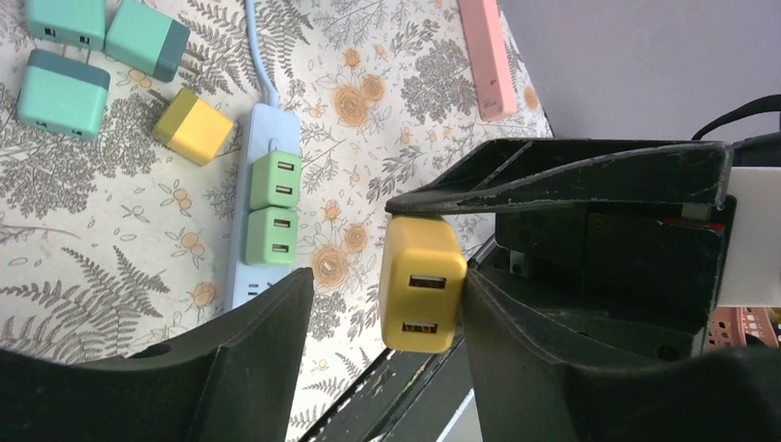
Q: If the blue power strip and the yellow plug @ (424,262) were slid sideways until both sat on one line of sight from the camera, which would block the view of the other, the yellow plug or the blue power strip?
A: The yellow plug.
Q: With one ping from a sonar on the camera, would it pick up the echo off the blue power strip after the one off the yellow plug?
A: Yes.
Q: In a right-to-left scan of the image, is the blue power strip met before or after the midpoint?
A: After.
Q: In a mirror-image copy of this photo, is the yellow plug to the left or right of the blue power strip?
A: Left.
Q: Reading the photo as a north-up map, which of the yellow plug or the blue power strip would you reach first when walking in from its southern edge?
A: The yellow plug.
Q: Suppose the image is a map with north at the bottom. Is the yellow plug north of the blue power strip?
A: Yes.
